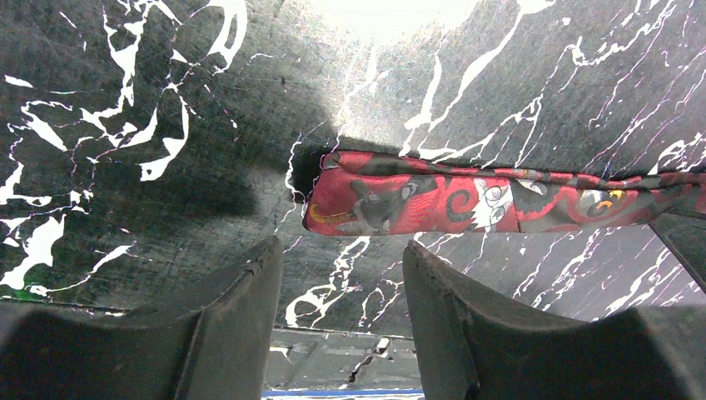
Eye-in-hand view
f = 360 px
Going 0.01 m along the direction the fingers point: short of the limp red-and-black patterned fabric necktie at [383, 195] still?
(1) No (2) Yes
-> 2
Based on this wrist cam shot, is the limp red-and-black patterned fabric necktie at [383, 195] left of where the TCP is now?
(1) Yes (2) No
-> 2
